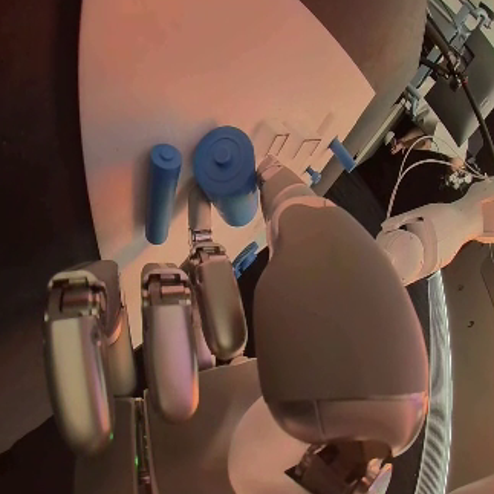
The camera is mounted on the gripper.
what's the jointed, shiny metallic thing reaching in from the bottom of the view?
a robot hand
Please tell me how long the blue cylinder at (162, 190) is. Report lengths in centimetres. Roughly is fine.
5 cm
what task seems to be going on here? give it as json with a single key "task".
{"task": "handling a blue cylindrical part on a pale surface"}
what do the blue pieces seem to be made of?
they look like they're made of plastic.
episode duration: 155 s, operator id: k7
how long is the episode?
the episode is 155 s long.
